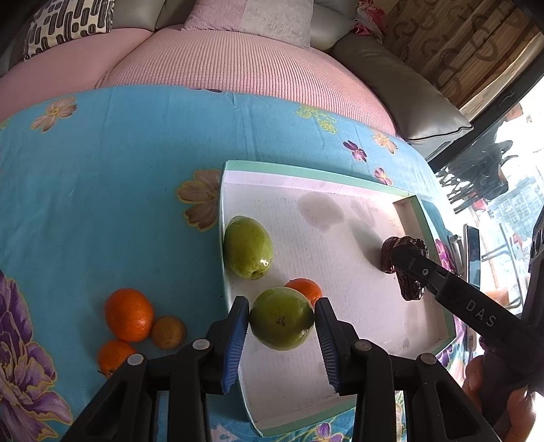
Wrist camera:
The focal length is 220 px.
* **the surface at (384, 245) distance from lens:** 238 mm
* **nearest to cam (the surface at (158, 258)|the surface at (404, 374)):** the surface at (404, 374)
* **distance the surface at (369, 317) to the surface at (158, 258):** 212 mm
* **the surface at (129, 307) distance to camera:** 116 mm
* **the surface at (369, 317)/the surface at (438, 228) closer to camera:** the surface at (369, 317)
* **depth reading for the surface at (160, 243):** 172 mm
